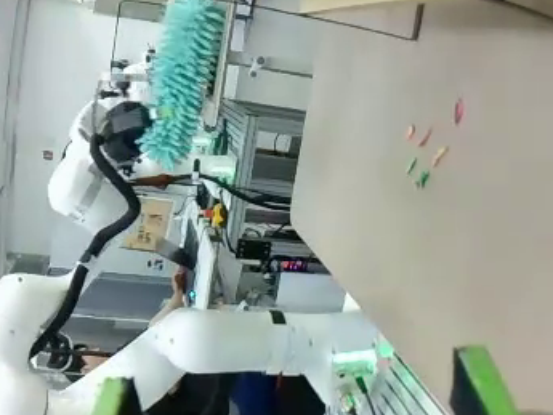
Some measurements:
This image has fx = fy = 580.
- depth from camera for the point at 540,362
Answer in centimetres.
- About 49.9 cm.
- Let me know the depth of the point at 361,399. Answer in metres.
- About 1.020 m.
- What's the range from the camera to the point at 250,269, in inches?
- About 92.1 in.
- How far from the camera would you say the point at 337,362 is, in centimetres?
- About 99.4 cm.
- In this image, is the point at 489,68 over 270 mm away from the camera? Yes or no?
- Yes.
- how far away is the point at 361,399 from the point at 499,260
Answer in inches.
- About 20.2 in.
